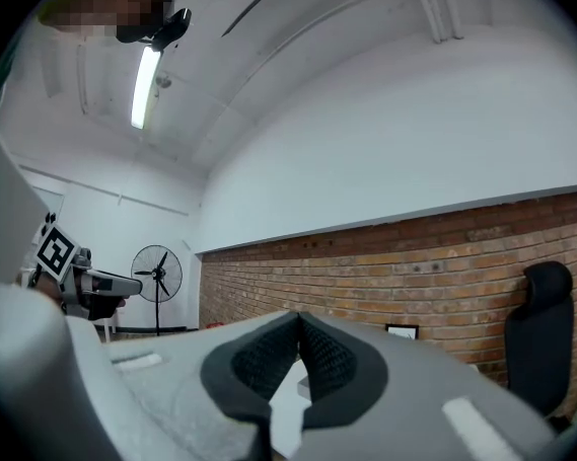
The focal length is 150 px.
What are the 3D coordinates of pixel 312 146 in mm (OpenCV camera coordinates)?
(162, -589, 987)

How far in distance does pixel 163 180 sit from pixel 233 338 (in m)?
3.39

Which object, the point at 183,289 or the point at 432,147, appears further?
the point at 183,289

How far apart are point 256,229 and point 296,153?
2.206 ft

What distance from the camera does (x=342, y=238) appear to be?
0.85 meters

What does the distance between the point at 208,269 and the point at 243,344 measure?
2.58 meters

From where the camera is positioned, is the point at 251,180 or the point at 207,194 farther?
the point at 207,194

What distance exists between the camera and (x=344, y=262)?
80.5 cm

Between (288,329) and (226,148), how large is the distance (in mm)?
2946

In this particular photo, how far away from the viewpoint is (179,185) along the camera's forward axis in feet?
8.51

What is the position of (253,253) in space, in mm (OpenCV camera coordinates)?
(-340, 221, 1444)

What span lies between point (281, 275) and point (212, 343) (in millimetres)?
1097

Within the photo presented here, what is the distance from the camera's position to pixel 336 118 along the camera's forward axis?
0.90 meters

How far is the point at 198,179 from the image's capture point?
2.89 metres

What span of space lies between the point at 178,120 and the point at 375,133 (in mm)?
2610

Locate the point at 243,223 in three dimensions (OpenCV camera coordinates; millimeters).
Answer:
(-413, -66, 1400)

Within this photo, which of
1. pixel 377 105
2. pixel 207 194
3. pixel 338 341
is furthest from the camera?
pixel 207 194

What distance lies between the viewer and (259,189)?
1.34 meters

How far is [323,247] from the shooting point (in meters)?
0.92

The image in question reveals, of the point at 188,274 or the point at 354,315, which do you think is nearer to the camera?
the point at 354,315

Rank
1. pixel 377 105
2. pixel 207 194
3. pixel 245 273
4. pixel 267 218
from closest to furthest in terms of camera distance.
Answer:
pixel 377 105
pixel 267 218
pixel 245 273
pixel 207 194

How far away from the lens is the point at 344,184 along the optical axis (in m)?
0.75

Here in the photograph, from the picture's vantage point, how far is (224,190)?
2.00 meters
